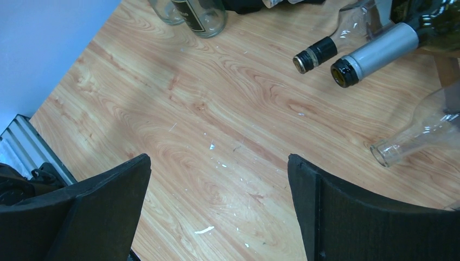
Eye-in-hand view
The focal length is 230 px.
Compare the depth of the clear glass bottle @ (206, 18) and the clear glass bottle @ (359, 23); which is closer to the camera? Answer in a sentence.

The clear glass bottle @ (359, 23) is in front.

